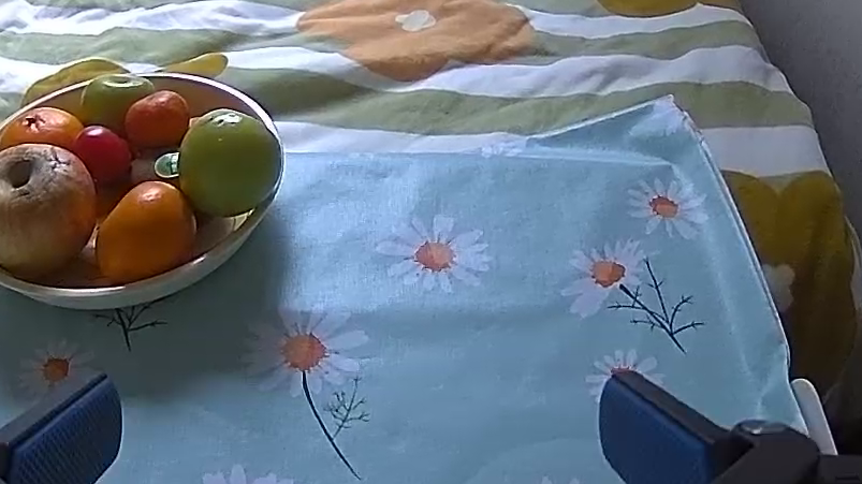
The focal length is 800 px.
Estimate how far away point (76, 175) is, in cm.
40.4
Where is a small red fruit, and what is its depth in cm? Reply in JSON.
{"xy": [102, 149], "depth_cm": 43.9}
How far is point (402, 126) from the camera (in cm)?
83.7
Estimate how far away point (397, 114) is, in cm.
85.0
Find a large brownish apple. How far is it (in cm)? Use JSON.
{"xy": [30, 203], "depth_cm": 38.5}
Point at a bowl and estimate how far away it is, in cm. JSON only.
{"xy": [221, 236], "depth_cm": 43.7}
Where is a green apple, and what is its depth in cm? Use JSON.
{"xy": [227, 159], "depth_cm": 40.7}
